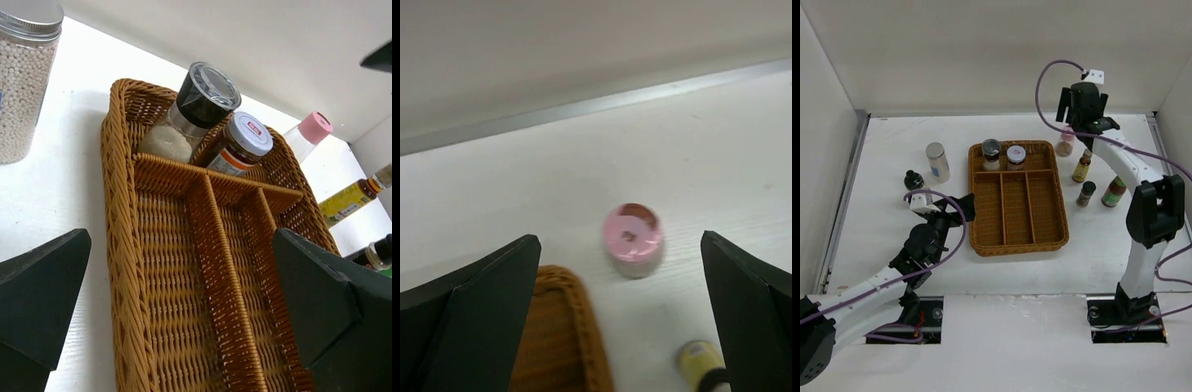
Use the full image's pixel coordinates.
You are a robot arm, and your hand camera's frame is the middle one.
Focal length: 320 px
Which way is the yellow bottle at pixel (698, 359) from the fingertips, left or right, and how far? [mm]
I'd say 66 mm right.
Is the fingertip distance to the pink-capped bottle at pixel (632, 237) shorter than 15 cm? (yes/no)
yes
